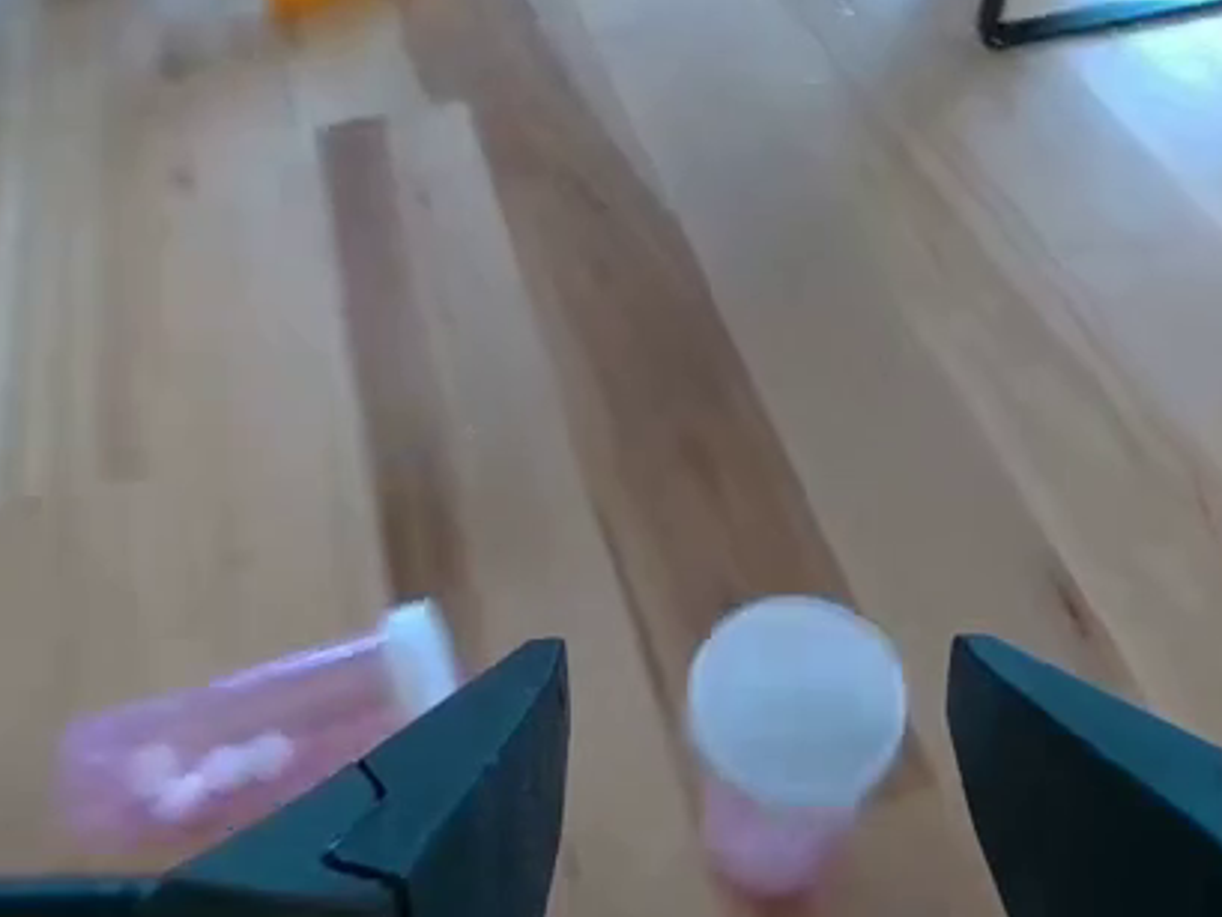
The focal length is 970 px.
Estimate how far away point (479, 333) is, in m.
0.230
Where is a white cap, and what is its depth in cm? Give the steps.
Pixel: (799, 697)
Opposite edges: (691, 703), (906, 703)
Apparent span = 906 − 691 = 215 px
Actual span ≈ 2.7 cm
Depth = focal length × actual span / apparent span = 970 × 2.7 / 215 = 12.2 cm
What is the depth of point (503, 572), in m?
0.194
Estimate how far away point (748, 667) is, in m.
0.124
